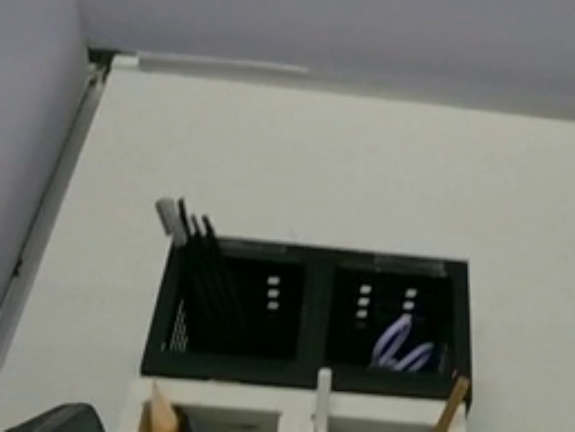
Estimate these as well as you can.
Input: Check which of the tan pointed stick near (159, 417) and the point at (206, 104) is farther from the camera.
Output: The point at (206, 104)
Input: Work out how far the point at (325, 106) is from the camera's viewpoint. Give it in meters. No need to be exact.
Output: 0.85 m
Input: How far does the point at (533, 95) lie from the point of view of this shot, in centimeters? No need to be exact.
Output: 88 cm
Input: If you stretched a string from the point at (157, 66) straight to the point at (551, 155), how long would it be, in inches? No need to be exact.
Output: 15 in
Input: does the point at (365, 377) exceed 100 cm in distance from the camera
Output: No
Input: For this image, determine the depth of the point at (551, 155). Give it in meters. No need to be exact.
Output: 0.81 m
